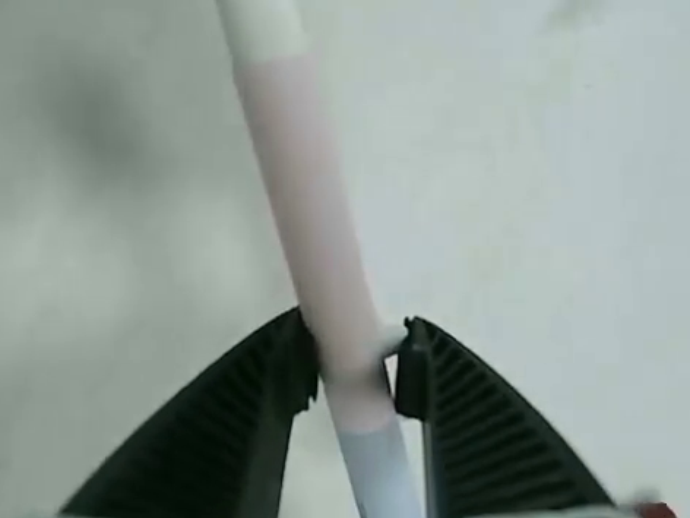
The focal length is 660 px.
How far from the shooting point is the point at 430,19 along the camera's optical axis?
16.8cm

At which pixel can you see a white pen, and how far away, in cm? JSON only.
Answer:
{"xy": [316, 211], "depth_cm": 12.4}

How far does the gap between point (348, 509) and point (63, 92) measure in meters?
0.138

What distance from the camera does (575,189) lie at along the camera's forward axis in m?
0.187

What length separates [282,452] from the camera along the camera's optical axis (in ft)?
0.377

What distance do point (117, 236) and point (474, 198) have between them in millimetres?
95

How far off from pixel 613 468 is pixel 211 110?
0.168 meters

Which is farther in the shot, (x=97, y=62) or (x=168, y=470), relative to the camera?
(x=97, y=62)

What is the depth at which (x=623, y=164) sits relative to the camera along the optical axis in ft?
0.617

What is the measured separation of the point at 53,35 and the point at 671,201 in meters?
0.173

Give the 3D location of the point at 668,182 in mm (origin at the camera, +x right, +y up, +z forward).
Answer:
(97, 23, 192)

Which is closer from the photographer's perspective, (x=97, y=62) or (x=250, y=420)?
(x=250, y=420)

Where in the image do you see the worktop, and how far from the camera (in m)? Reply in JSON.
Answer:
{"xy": [655, 114], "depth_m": 0.186}

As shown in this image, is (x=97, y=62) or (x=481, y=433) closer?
(x=481, y=433)

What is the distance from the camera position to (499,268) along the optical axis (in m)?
0.188

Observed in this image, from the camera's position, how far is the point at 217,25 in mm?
159

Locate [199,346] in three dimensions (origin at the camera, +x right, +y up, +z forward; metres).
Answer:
(-0.039, -0.023, 0.179)

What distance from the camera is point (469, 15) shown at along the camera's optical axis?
0.170 metres

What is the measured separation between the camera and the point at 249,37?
4.62 inches
